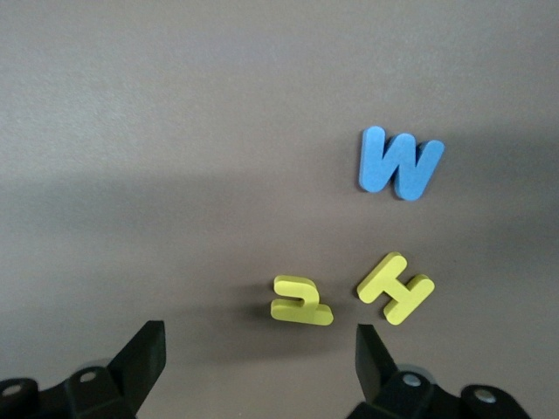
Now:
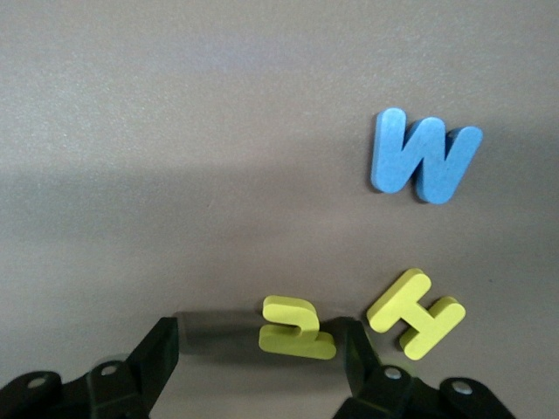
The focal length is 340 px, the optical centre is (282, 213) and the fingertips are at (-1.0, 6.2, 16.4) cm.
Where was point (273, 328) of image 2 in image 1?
[282, 301]
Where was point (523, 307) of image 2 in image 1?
[481, 282]
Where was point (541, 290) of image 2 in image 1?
[494, 268]
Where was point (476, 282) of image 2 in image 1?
[443, 262]
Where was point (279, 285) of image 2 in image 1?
[287, 266]
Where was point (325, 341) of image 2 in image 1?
[324, 311]
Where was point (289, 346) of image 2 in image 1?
[295, 315]
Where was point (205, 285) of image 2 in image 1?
[227, 266]
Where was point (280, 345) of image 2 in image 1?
[288, 314]
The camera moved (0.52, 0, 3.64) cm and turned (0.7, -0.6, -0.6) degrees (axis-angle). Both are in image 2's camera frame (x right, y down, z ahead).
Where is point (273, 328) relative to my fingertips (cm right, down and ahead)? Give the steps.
Same point in image 1: (282, 301)
Lens distortion: small
Corrected for the turn = (282, 301) rotated by (-0.7, 0.6, 0.6) degrees = (285, 305)
Parallax in y = 305 - 328 = -23 px
Pixels from centre = 305 - 213 = 92 px
Depth = (focal length * move down - pixels from centre * move ahead) / parallax = (340 * 0 - 92 * 3.64) / (-23) = (0 - 334.88) / (-23) = -334.88 / (-23) = 14.6 cm
Right of the camera = (x - centre x) * depth / focal length = (273 - 282) * 14.6 / 340 = -0.4 cm
Down from the camera = (y - centre y) * depth / focal length = (328 - 213) * 14.6 / 340 = 4.9 cm
From the fingertips = (right, down, depth) - fingertips = (-0.4, 4.9, 14.6) - (-1.0, 6.2, 16.4) = (0.6, -1.3, -1.8) cm
Between the fingers? maybe
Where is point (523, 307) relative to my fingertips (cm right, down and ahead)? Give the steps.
Same point in image 1: (481, 282)
Lens distortion: small
Corrected for the turn = (481, 282) rotated by (-0.7, 0.6, 0.6) degrees = (486, 289)
Parallax in x = 486 - 523 = -37 px
Pixels from centre = 486 - 282 = 204 px
Depth = (focal length * move right - pixels from centre * move ahead) / parallax = (340 * 0.52 - 204 * 3.64) / (-37) = (176.8 - 742.56) / (-37) = -565.76 / (-37) = 15.3 cm
Right of the camera: about 11.0 cm
Down from the camera: about 4.3 cm
From the fingertips = (right, down, depth) - fingertips = (11.0, 4.3, 15.3) - (-1.0, 6.2, 16.4) = (12.0, -1.9, -1.1) cm
Between the fingers? no
